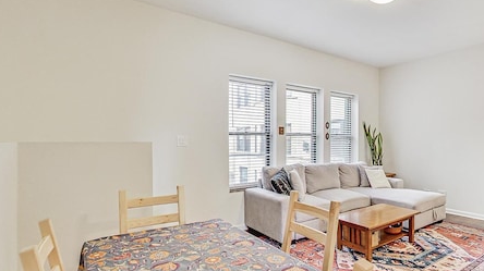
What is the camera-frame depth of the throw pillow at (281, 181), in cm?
362.7
